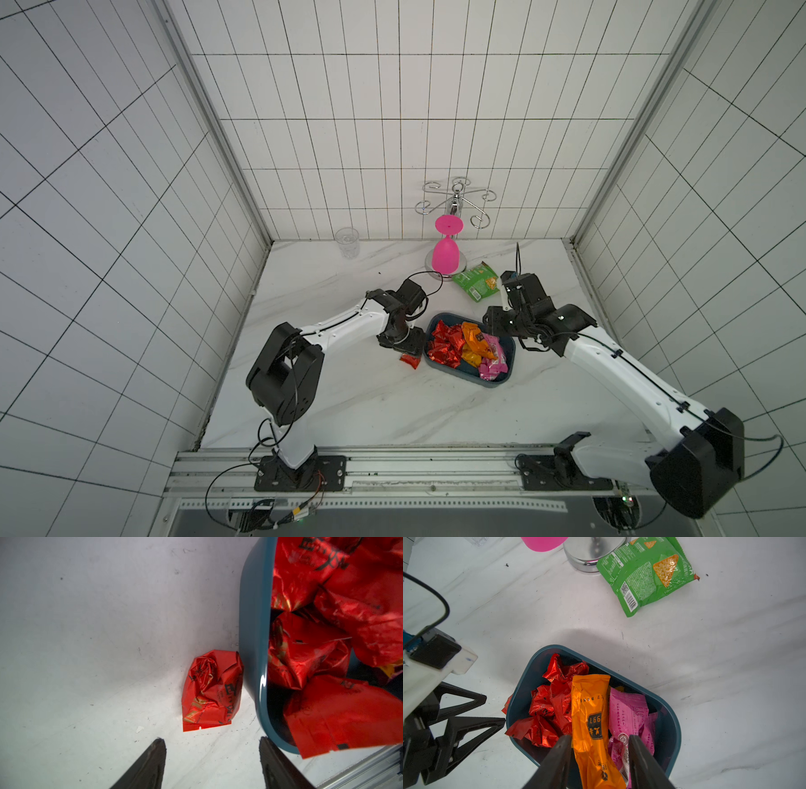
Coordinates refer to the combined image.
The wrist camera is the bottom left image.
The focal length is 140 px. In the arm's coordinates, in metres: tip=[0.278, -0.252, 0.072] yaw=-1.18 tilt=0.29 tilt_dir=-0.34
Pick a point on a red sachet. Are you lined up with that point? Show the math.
Red sachet: pixel (212, 689)
Going straight down, the gripper lands at: (198, 718)
Offset right in the picture ~ 0.011 m
Offset up in the picture ~ 0.027 m
Picture right, in the arm's axes = (cos(yaw), sin(yaw)) = (cos(-1.18), sin(-1.18)) = (0.381, -0.925)
Picture up, in the arm's axes = (-sin(yaw), cos(yaw)) = (0.925, 0.381)
Move = offset right * picture right + offset up * picture up = 0.011 * (0.381, -0.925) + 0.027 * (0.925, 0.381) = (0.029, 0.000) m
Goal = tip + move = (0.278, -0.252) + (0.029, 0.000) = (0.307, -0.252) m
Length of the move = sqrt(0.029**2 + 0.000**2) = 0.029 m
Lined up (within 0.02 m)? 0.029 >= 0.02, so no
